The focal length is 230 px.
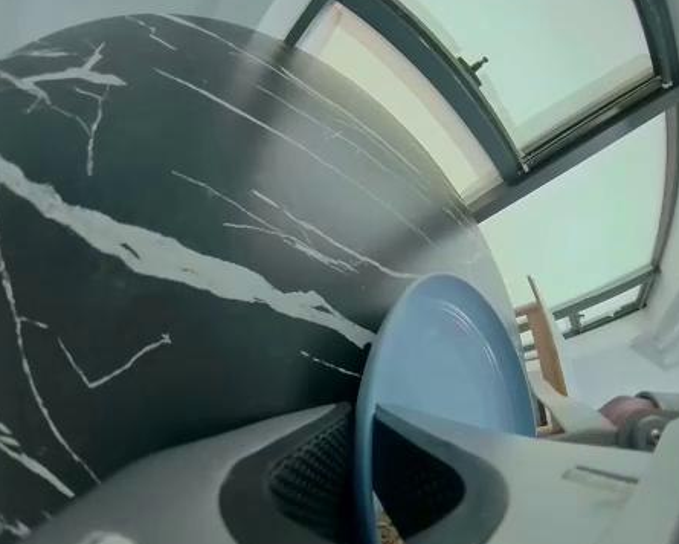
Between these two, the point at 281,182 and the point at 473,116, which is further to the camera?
the point at 473,116

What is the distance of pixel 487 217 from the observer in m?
0.88

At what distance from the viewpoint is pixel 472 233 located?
17.25 inches

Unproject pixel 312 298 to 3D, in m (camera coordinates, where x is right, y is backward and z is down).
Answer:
(-0.015, -0.126, 0.015)

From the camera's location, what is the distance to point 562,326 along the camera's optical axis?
1.83 meters

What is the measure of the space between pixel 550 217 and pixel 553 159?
40.5 centimetres

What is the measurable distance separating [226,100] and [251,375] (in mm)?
208

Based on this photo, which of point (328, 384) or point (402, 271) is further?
point (402, 271)

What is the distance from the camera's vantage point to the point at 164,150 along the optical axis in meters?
0.11

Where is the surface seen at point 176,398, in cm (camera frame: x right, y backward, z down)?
(-6.1, -6.8, 4.5)

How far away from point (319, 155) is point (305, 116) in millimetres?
65

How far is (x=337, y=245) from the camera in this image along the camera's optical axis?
0.525 feet

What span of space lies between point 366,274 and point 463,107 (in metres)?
0.79

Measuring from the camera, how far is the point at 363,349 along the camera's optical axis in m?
0.13

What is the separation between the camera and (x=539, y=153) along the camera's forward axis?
652 millimetres

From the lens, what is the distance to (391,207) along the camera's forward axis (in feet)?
0.79

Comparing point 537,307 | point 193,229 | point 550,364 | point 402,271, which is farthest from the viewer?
point 537,307

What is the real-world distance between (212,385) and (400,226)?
21.1 cm

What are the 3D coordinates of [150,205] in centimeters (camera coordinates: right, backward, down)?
(-9.0, -9.3, -3.3)

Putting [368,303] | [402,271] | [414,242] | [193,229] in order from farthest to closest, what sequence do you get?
[414,242] → [402,271] → [368,303] → [193,229]

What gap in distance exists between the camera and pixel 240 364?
8.8cm

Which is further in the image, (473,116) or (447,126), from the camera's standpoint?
(447,126)

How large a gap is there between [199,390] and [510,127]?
1.09 m
